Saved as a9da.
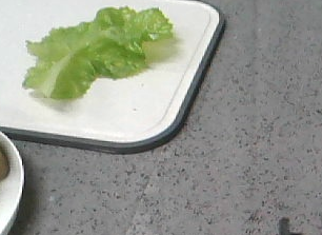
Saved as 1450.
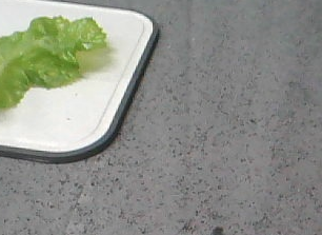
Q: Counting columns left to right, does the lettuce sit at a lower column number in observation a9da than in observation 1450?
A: No
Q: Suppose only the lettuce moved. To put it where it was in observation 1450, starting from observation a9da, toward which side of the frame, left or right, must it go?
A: Left
